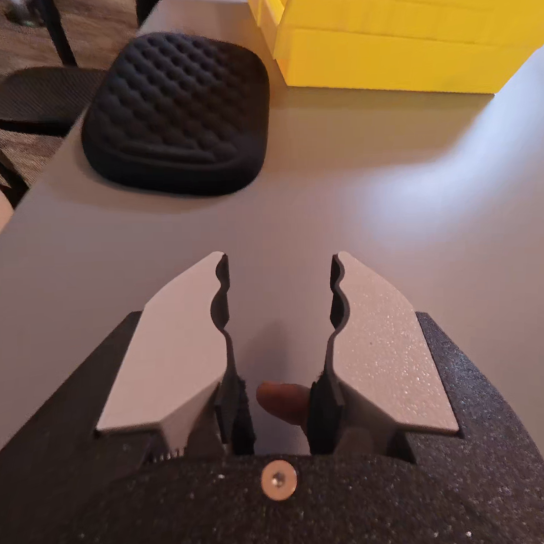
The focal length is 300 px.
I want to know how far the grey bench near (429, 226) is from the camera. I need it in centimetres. 22.2 centimetres
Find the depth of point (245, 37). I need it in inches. 13.0 inches
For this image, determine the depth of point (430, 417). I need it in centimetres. 6.2 centimetres
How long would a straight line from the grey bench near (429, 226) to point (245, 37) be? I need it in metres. 0.288 metres
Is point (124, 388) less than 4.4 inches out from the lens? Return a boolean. True
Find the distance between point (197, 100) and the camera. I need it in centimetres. 23.0 centimetres
